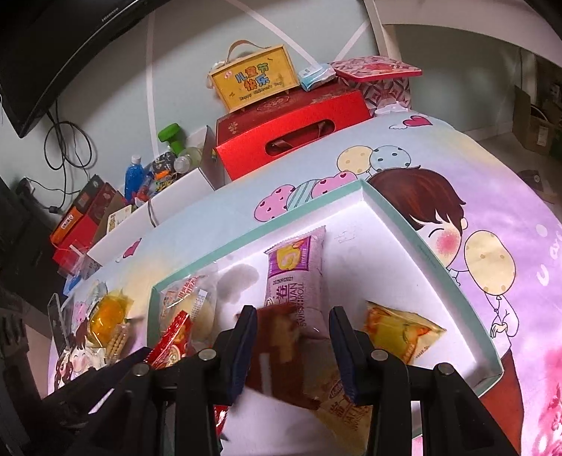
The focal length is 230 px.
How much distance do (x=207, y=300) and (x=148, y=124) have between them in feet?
2.111

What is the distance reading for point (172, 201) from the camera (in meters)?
0.430

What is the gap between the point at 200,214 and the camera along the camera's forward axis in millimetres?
369

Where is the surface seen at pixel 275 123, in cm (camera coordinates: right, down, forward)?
(-1.2, -20.8, 42.3)

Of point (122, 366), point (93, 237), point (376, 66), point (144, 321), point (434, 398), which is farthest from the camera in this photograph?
point (93, 237)

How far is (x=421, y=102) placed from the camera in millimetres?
684

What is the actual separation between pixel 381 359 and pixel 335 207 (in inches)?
7.68

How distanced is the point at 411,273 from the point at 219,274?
204mm

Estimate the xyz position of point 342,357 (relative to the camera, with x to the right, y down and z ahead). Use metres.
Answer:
(0.025, 0.053, 0.080)

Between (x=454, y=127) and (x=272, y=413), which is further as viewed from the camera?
(x=454, y=127)

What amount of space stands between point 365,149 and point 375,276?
198 millimetres

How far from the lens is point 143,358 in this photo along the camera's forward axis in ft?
0.470

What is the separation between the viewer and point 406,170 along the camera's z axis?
0.242 m

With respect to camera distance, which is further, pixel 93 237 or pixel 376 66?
pixel 93 237

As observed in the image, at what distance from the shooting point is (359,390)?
0.190ft

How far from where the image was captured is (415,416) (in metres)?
0.093

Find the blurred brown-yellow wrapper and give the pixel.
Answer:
(286,354)

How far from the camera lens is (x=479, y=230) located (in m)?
0.160
